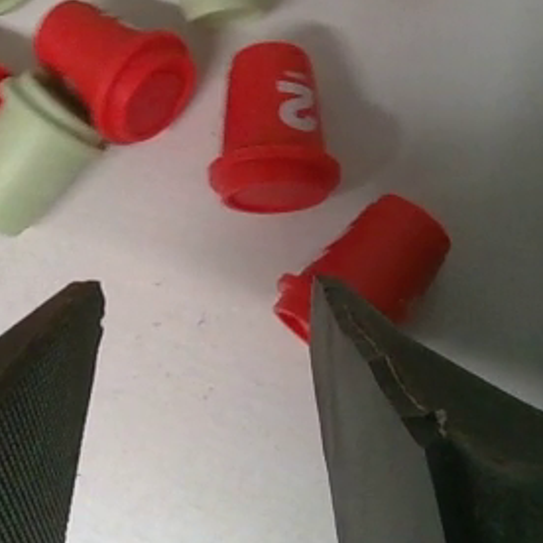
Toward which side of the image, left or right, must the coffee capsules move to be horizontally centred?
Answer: right
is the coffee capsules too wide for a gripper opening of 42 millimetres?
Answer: No.
